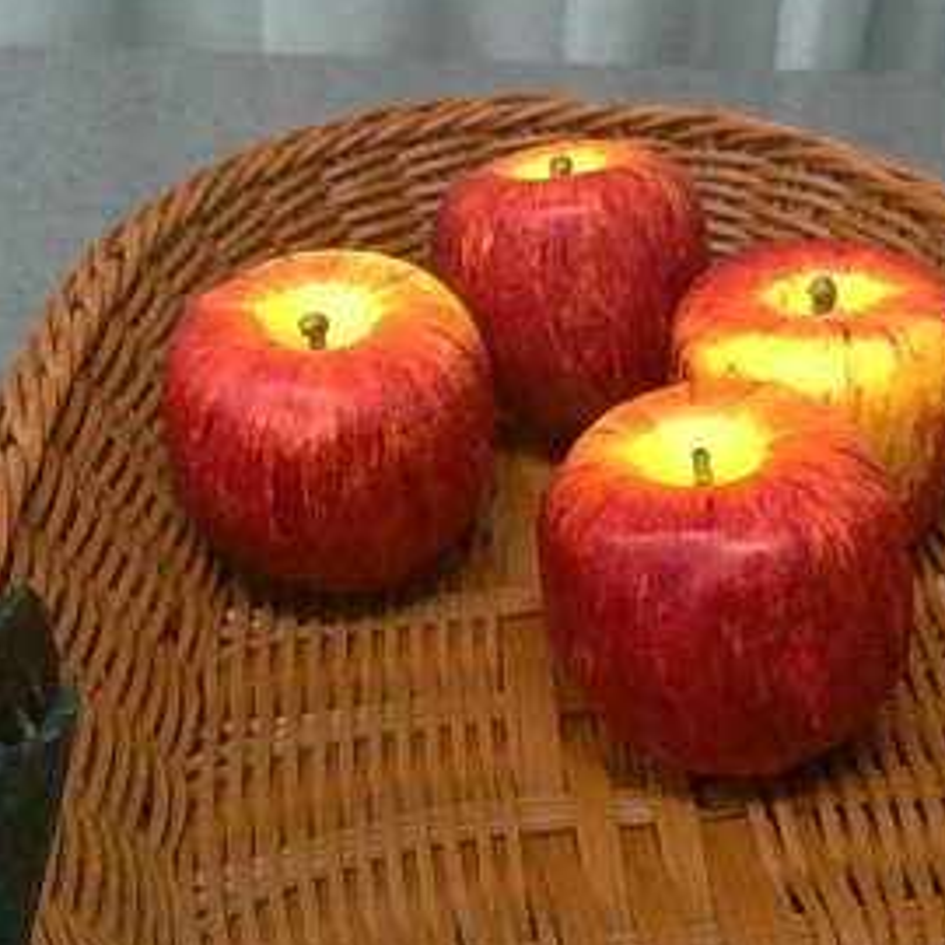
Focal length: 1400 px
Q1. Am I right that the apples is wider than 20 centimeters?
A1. No.

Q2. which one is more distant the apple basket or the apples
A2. apple basket

